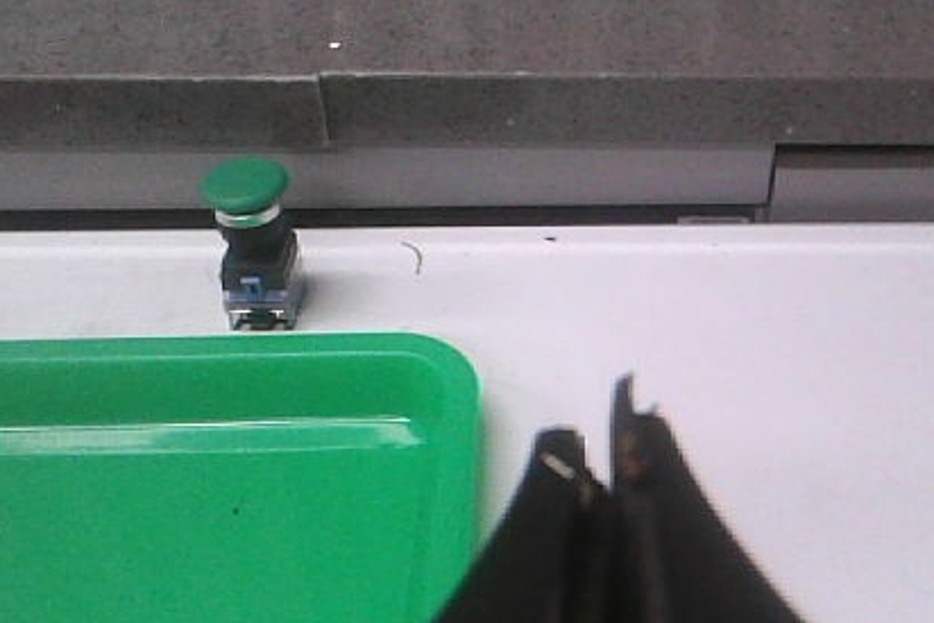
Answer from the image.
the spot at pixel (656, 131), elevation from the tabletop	61 millimetres.
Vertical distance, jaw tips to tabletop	262 millimetres.
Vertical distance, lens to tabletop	356 millimetres.
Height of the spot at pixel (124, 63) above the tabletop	93 millimetres.
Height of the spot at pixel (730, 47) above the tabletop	91 millimetres.
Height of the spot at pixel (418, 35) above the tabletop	93 millimetres.
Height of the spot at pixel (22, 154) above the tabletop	46 millimetres.
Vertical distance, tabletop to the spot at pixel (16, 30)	93 millimetres.
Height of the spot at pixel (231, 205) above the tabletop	71 millimetres.
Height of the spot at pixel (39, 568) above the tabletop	0 millimetres.
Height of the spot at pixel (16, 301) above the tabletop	0 millimetres.
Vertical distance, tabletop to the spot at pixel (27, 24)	94 millimetres.
